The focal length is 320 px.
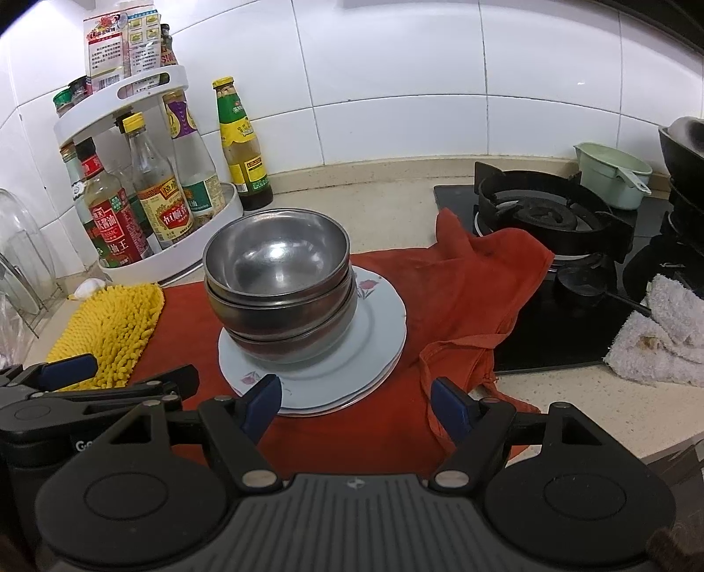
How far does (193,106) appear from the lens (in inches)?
20.50

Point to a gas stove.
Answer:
(550,220)

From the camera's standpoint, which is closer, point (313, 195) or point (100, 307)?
point (100, 307)

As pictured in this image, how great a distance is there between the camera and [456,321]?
11.63 inches

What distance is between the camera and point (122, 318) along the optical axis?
1.271 feet

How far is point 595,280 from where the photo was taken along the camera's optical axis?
11.57 inches

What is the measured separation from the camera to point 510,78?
447 millimetres

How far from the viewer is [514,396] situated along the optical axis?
0.240 metres

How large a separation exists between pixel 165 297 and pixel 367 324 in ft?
1.027

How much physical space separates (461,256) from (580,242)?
0.488ft

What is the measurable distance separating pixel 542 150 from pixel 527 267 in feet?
1.325

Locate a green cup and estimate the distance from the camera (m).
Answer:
(612, 176), 0.387 m

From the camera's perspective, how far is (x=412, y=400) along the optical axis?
24.2cm

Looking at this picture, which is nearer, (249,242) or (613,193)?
(249,242)

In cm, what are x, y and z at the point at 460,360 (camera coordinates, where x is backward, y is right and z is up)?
(-25.6, 8.6, -4.4)

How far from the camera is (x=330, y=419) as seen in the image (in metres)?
0.243

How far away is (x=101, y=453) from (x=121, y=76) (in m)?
0.482

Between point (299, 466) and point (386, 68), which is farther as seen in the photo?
point (386, 68)

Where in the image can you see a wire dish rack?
(22, 282)

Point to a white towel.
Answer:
(660,335)

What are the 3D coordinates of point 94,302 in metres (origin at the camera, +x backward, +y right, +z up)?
(-0.426, -0.437, 0.006)
